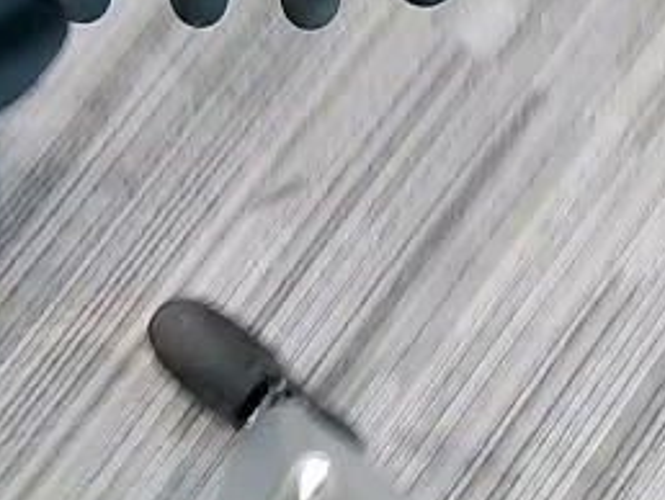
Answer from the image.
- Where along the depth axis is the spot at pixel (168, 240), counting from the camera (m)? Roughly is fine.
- 0.62 metres
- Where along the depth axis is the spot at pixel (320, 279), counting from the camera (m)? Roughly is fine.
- 0.62 metres
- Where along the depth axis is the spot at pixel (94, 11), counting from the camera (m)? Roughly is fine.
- 0.21 metres
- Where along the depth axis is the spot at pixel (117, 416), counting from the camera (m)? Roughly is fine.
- 0.60 metres
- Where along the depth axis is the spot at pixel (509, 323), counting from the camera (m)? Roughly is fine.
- 0.63 metres
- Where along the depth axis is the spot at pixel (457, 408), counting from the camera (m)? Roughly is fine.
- 0.62 metres
